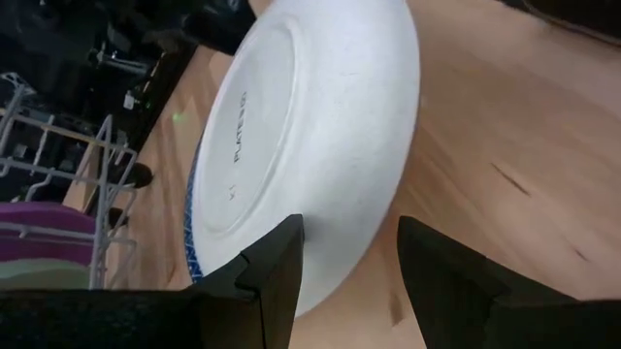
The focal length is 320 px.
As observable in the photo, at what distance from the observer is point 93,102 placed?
0.472 meters

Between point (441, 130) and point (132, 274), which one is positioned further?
point (132, 274)

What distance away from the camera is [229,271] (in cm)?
6.6

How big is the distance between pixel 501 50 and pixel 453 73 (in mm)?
22

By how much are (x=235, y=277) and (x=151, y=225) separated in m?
0.385

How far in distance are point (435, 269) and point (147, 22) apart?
0.261m

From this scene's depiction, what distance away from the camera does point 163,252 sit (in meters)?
0.352

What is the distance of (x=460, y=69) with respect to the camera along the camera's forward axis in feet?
0.510

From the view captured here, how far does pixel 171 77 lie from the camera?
47.3 cm

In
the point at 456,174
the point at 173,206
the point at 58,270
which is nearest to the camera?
the point at 456,174

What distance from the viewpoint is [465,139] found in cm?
14.5

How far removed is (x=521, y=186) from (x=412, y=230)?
0.209 ft

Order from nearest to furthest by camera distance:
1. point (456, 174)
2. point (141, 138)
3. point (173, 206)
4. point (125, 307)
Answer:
point (125, 307) → point (456, 174) → point (173, 206) → point (141, 138)

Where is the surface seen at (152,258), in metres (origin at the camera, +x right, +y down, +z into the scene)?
(-0.190, 0.095, 0.369)

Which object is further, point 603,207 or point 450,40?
point 450,40

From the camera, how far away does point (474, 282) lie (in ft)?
0.203

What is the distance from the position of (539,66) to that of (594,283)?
0.086m

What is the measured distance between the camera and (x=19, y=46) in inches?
15.28

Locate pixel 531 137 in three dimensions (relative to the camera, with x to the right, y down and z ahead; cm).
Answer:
(8.8, -1.6, 12.6)

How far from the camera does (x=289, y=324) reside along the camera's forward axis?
8.5 centimetres

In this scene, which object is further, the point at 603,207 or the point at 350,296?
the point at 350,296

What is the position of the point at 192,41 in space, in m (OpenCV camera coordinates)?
(-0.095, -0.108, 0.245)

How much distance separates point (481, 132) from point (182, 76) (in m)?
0.446
